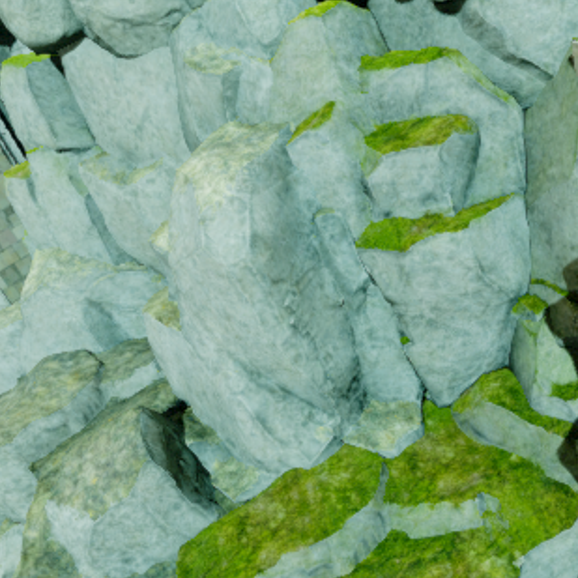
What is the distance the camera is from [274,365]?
9.50m

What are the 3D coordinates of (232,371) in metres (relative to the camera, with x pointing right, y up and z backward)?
(-0.83, -1.32, -9.70)

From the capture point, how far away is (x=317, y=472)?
380 inches

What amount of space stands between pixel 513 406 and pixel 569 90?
15.5ft

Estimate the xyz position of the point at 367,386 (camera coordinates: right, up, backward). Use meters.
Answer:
(1.42, -1.72, -10.41)

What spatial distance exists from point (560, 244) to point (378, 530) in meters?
5.14

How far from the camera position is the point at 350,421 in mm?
10059

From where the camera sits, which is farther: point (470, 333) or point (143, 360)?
point (143, 360)

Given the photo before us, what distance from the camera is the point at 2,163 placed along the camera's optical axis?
1619 centimetres

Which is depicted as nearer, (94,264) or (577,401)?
(577,401)

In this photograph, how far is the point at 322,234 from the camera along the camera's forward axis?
9565 millimetres

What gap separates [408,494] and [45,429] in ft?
22.9

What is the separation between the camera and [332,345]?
386 inches

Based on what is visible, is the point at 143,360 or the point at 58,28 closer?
the point at 58,28

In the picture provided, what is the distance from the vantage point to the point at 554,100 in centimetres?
798

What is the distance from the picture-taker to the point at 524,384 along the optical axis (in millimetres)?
8961

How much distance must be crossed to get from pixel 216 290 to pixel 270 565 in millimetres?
4039

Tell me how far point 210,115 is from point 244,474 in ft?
20.4

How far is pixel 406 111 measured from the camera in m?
9.21

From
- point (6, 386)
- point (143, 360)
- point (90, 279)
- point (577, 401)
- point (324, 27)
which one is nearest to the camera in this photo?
point (577, 401)

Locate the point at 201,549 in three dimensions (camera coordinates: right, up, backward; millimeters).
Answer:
(-1271, -3945, -9291)

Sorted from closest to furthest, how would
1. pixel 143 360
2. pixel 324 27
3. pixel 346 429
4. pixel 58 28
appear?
1. pixel 324 27
2. pixel 346 429
3. pixel 58 28
4. pixel 143 360

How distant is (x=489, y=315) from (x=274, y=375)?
11.6 ft
